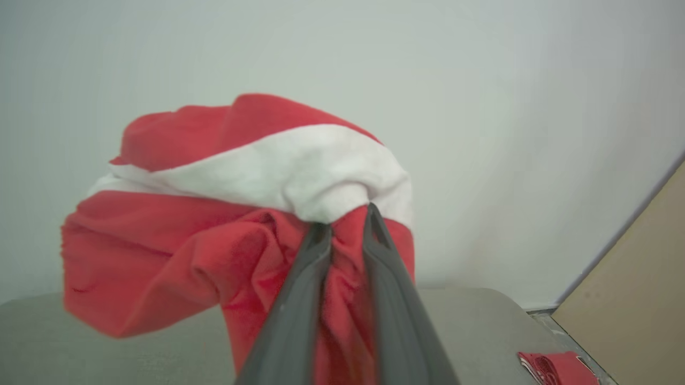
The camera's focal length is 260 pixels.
depth to pixel <423, 221> = 67.3 centimetres.
pixel <191, 23> observed depth = 35.7 centimetres.
camera range to pixel <441, 85> = 50.3 centimetres.
pixel <557, 101> camera depth = 58.6 centimetres.
pixel <372, 35> distance from viewpoint = 42.8 centimetres.
